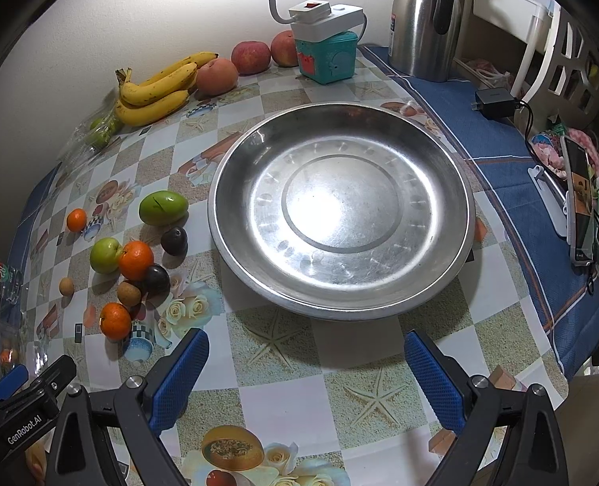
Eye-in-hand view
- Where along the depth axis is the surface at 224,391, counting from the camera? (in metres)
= 0.155
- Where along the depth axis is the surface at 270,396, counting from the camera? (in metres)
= 0.151
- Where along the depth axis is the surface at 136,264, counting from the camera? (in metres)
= 0.184
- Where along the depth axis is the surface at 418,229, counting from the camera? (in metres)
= 0.196
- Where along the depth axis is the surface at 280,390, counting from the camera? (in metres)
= 0.153
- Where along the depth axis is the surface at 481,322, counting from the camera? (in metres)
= 0.154
